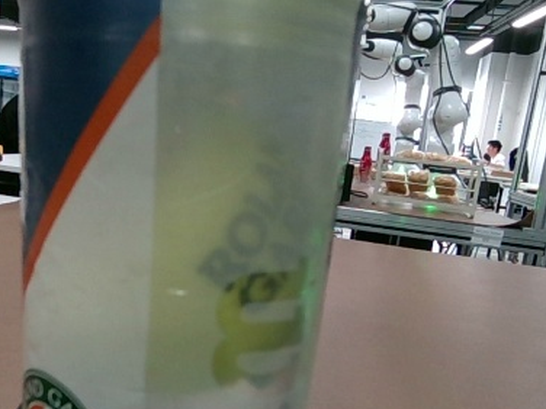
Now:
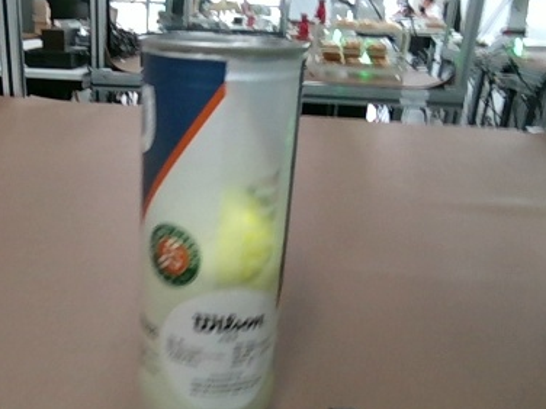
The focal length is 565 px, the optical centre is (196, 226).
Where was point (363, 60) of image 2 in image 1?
[430, 193]
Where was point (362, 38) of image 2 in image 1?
[429, 171]
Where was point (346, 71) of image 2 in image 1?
[411, 203]
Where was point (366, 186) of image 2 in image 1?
[440, 324]
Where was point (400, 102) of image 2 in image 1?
[470, 239]
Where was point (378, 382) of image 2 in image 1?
out of view
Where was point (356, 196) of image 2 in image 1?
[428, 336]
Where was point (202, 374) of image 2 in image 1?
out of view
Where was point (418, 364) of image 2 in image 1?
out of view
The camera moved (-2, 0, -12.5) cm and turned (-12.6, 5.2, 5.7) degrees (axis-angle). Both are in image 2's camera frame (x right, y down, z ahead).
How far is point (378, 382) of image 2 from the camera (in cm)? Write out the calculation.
In image 1: out of view, so can't triangulate
Estimated depth ≈ 35.9 cm
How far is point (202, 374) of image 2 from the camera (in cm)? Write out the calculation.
In image 1: out of view, so can't triangulate
Estimated depth ≈ 26.9 cm
